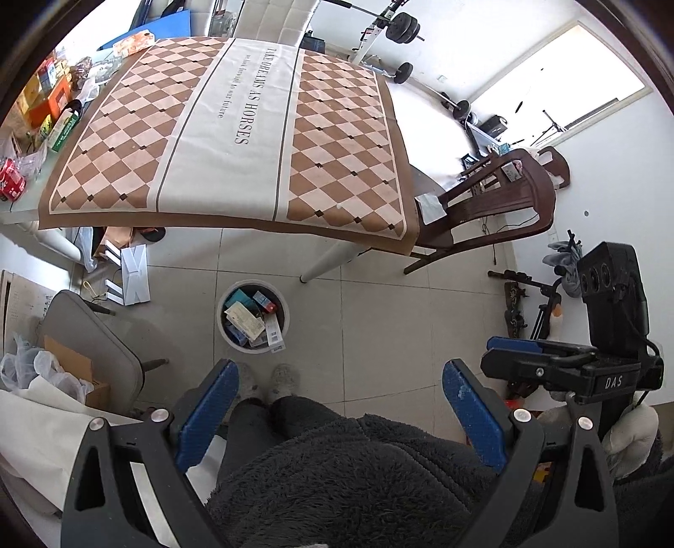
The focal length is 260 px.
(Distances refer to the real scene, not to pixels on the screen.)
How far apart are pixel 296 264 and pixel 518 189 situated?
102.1cm

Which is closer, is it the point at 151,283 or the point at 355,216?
the point at 355,216

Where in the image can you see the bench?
[236, 126]

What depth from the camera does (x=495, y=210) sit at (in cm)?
79.5

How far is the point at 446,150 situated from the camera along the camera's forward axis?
1.764 metres

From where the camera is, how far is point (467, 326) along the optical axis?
1.663 metres

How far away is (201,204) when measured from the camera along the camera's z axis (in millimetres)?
421

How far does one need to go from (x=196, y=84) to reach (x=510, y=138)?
10.559ft

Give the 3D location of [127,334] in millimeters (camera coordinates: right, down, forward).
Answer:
(-910, 223, 831)

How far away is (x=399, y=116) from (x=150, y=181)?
1.825 m

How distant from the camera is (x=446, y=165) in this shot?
169.9 centimetres

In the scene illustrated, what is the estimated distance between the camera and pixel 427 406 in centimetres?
138.9

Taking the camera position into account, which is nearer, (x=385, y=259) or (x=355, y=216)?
(x=355, y=216)

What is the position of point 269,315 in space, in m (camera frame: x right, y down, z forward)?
(-0.258, 0.120, 0.954)

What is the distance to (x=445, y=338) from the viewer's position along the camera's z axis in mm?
1548

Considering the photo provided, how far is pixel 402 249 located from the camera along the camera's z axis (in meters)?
0.639

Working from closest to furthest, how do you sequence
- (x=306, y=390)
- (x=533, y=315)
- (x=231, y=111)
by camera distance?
1. (x=231, y=111)
2. (x=306, y=390)
3. (x=533, y=315)

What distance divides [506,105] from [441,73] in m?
0.791
